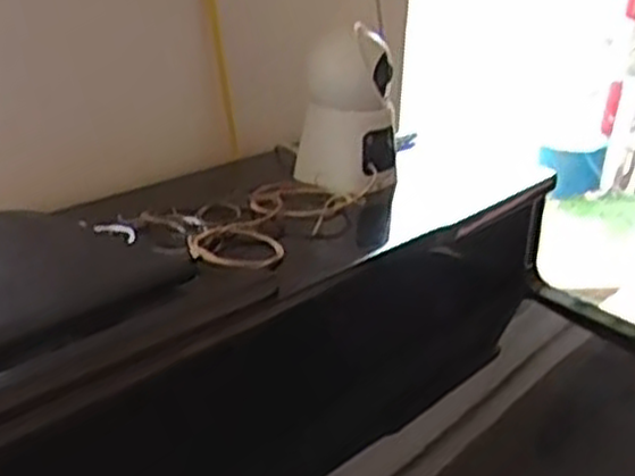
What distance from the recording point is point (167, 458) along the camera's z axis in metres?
1.18

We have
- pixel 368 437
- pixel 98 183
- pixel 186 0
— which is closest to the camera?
pixel 186 0

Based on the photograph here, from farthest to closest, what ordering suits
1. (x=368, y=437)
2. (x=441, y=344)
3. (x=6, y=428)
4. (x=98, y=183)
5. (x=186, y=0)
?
(x=368, y=437) > (x=441, y=344) > (x=98, y=183) > (x=186, y=0) > (x=6, y=428)

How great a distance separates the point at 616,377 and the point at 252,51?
47.0 cm

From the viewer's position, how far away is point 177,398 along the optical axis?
115.9 centimetres

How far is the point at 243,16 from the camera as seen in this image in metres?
0.91

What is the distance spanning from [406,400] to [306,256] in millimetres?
359

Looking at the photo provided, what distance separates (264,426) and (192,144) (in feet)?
1.48

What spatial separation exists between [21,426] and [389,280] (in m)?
0.47

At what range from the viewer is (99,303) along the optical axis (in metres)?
0.56

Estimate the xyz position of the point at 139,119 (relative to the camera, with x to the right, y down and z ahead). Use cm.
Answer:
(-16.5, -10.9, 83.0)

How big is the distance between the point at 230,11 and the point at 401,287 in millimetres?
340

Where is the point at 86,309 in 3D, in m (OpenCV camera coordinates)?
(-0.146, 0.045, 0.566)

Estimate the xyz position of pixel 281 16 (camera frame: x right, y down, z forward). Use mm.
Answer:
(-36, -220, 891)

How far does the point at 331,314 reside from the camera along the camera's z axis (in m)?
1.04

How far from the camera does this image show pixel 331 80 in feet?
2.35

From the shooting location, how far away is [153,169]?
2.774 feet

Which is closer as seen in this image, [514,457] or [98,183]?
[98,183]

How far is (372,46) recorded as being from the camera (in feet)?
2.38

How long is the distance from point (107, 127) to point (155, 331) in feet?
1.08

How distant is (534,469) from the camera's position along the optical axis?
3.168 ft

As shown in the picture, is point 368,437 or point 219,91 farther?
point 368,437

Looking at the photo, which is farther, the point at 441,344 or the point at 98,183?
the point at 441,344
